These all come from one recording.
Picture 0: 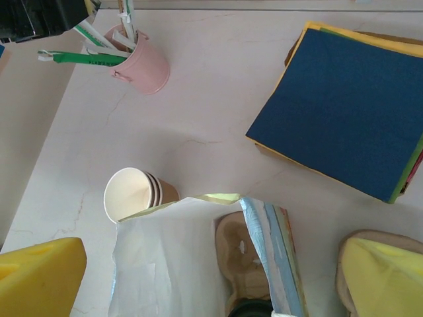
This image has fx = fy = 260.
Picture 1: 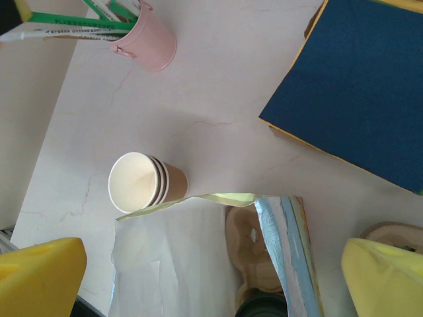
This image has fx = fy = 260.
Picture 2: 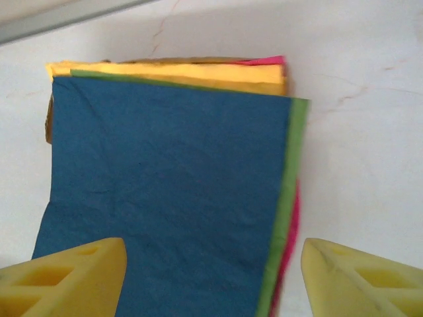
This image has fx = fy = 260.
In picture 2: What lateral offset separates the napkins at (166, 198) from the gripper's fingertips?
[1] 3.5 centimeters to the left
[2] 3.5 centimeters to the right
[1] 3.5 centimeters to the left
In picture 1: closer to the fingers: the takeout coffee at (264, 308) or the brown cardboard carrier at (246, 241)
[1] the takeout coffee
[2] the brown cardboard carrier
[1] the takeout coffee
